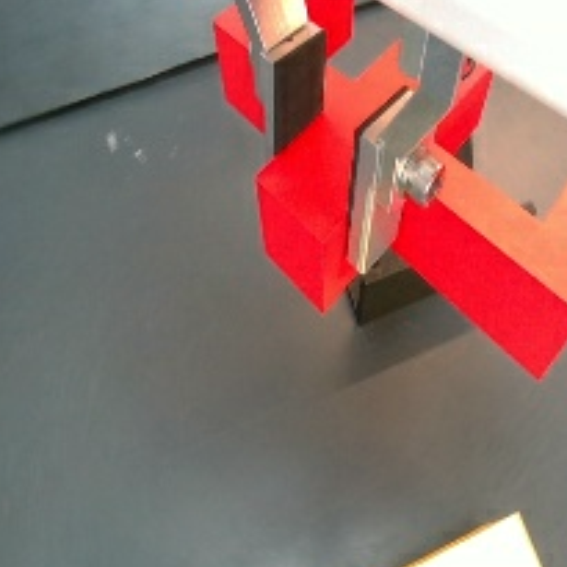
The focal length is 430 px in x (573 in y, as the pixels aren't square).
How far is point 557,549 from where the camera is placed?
247 millimetres

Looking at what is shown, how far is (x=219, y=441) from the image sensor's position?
0.936ft

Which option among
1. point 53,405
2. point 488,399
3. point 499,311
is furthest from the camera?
point 53,405

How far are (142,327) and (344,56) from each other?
256 millimetres

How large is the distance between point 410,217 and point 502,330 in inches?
1.69

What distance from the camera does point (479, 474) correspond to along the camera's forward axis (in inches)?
10.44

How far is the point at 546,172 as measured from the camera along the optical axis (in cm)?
34.1

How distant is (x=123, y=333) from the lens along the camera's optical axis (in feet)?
1.043

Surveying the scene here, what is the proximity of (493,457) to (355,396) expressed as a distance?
9.2 cm

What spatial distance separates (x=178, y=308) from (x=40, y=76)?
21.2cm

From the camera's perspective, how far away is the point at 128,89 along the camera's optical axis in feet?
1.327

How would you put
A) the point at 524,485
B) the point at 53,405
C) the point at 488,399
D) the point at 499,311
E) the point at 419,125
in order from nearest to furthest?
the point at 419,125, the point at 499,311, the point at 524,485, the point at 488,399, the point at 53,405

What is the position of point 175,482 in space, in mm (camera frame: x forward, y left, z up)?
(278, 69, -96)

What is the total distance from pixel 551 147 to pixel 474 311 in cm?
26.8

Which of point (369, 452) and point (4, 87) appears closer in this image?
point (369, 452)

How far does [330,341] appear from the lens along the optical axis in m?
0.304

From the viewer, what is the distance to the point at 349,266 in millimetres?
162

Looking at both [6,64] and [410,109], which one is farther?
[6,64]

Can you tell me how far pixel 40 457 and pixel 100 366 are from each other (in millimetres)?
57

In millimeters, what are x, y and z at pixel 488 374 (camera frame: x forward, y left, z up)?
(287, -139, -47)

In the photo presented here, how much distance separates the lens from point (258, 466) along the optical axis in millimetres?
277

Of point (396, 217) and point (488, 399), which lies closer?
point (396, 217)

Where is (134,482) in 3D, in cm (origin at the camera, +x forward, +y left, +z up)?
(28.0, 9.6, -9.6)
